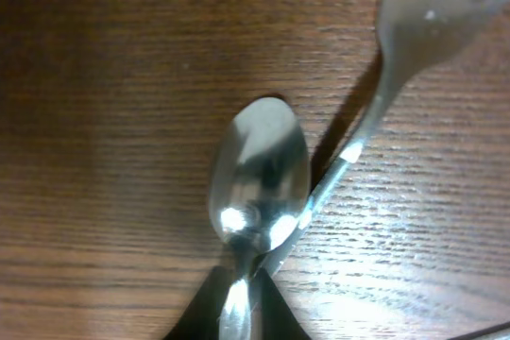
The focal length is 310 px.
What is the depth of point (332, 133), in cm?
8.5
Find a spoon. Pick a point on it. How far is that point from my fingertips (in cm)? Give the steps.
Where the fingertips would meet: at (235, 281), depth: about 9.5 cm
Spoon: at (261, 171), depth: about 8.6 cm
Ahead = object depth - fingertip depth = 8.6 - 9.5 = -0.9 cm
Right of the fingertips: about 0.7 cm
Down from the fingertips: about -3.4 cm
Total distance = sqrt(ahead^2 + right^2 + down^2) = sqrt((-0.9)^2 + 0.7^2 + (-3.4)^2) = 3.6 cm
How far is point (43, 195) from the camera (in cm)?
9.7
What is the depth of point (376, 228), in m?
0.097
